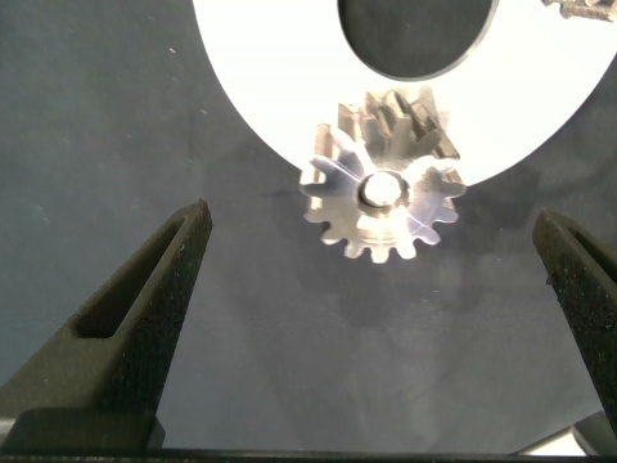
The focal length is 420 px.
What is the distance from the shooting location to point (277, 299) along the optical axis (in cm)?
20.1

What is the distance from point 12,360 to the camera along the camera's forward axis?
22.9cm

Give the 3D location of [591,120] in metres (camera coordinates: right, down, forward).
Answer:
(0.107, -0.042, 0.149)

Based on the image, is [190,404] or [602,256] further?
[190,404]

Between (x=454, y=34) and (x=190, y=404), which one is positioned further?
(x=190, y=404)

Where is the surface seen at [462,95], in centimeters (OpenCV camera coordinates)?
(5.3, -4.7, 14.0)

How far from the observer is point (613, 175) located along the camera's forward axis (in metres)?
0.161

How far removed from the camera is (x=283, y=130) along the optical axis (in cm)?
15.0

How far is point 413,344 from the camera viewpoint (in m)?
0.214

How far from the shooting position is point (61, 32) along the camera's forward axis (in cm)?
14.2

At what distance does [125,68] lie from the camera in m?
0.147

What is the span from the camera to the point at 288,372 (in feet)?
0.751

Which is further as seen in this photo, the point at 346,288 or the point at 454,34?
the point at 346,288

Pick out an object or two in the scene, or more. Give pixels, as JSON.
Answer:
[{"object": "flat white ring-shaped metal plate", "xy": [260, 77]}]

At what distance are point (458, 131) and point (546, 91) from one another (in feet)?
0.106

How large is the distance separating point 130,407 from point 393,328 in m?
0.153

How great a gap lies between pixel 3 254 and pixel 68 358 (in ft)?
0.495

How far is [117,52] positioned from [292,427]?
0.718ft
